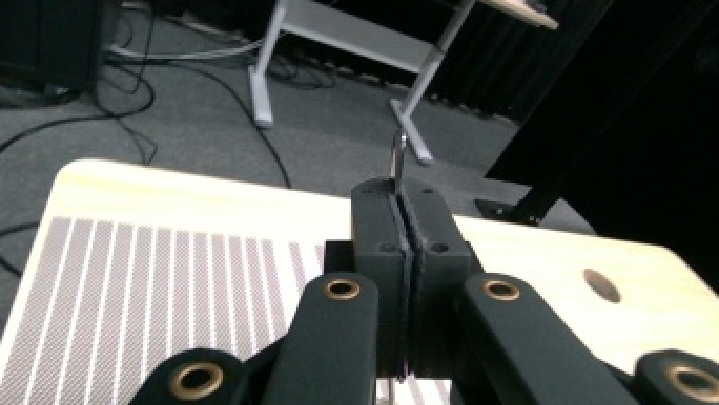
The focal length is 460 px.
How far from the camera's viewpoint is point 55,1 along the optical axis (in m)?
1.167

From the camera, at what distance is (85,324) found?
25.8 centimetres

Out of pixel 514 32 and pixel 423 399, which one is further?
pixel 514 32

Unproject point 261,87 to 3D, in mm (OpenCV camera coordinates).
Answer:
(-406, -481, 1871)

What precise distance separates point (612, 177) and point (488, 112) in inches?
47.48

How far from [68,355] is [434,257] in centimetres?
24.6

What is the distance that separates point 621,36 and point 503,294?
1.660 meters

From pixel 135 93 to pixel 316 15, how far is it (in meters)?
0.788

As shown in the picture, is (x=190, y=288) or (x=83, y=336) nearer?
(x=83, y=336)

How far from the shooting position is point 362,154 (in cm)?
188.6

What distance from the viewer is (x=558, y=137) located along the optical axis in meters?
1.644

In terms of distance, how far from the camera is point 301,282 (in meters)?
0.349

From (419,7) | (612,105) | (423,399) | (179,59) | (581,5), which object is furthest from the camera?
(581,5)

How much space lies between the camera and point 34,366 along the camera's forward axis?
0.232 metres

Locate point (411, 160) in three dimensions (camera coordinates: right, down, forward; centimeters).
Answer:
(22.6, -18.6, 201.6)

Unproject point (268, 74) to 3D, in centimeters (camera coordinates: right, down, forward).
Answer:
(-41.8, -58.7, 205.8)

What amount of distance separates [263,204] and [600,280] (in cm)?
40.5

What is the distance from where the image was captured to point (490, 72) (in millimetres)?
2603

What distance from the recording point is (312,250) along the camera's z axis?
1.234 ft

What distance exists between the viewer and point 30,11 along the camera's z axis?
1165 millimetres

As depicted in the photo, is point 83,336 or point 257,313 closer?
point 83,336

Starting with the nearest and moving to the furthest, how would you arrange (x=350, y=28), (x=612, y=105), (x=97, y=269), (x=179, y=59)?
(x=97, y=269) < (x=612, y=105) < (x=179, y=59) < (x=350, y=28)
